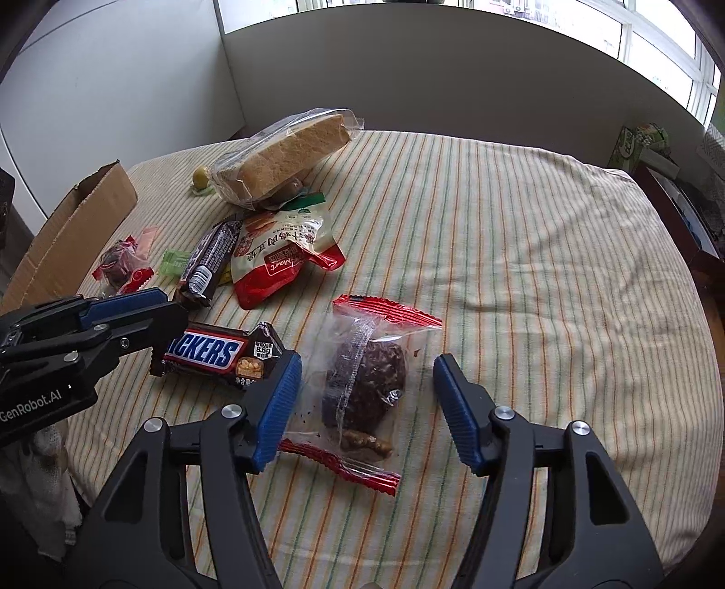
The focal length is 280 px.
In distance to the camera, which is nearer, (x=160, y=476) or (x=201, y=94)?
(x=160, y=476)

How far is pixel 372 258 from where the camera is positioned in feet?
0.561

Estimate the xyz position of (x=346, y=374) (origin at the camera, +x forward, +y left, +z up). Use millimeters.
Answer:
(100, 7, -33)

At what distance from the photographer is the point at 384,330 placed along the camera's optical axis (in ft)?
0.377

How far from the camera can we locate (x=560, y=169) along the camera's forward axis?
8.80 inches

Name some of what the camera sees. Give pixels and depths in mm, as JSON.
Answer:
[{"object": "cloth", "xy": [544, 254], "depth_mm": 162}, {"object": "dark nut cake", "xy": [367, 385], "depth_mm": 102}]

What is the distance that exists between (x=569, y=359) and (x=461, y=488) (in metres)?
0.086

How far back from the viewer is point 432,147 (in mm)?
248

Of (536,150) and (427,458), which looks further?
(536,150)

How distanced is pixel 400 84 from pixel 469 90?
0.168 m

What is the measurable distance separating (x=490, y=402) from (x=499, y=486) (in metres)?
0.037

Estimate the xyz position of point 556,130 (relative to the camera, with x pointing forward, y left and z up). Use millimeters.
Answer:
(519, -505, 410)

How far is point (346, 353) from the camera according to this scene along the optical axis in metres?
0.105

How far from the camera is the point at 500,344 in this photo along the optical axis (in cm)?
12.9

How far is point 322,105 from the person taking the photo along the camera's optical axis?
0.621 metres

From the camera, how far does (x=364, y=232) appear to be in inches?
7.30

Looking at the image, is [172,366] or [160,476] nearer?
[160,476]

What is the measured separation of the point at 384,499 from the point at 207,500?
8.1 cm
